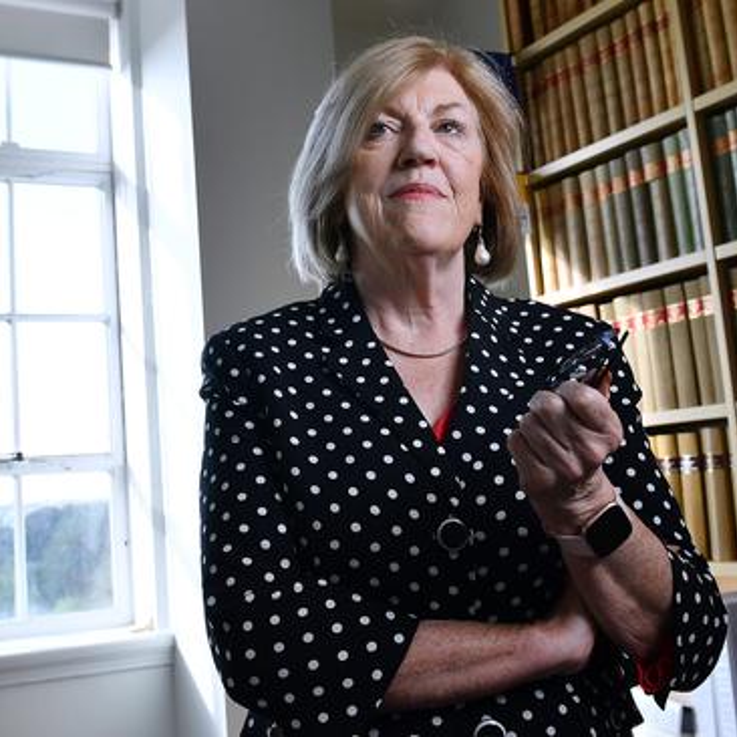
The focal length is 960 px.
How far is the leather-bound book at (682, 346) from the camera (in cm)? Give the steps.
Opposite edges: (674, 284), (689, 407)
Actual size: about 26.4 cm
Size in the image = sqrt((689 - 674)^2 + (407 - 284)^2) = 124 px
Depth = focal length * actual size / size in the image = 960 * 26.4 / 124 = 204.4 cm
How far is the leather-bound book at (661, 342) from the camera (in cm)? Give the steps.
Opposite edges: (653, 290), (666, 409)
Actual size: about 26.2 cm
Size in the image = sqrt((666 - 653)^2 + (409 - 290)^2) = 120 px
Depth = focal length * actual size / size in the image = 960 * 26.2 / 120 = 209.6 cm
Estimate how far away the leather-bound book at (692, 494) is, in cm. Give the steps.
Opposite edges: (689, 431), (700, 551)
Actual size: about 25.5 cm
Size in the image = sqrt((700 - 689)^2 + (551 - 431)^2) = 121 px
Depth = focal length * actual size / size in the image = 960 * 25.5 / 121 = 202.3 cm
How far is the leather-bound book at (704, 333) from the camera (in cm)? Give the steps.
Opposite edges: (696, 279), (711, 403)
Actual size: about 26.1 cm
Size in the image = sqrt((711 - 696)^2 + (403 - 279)^2) = 125 px
Depth = focal length * actual size / size in the image = 960 * 26.1 / 125 = 200.4 cm
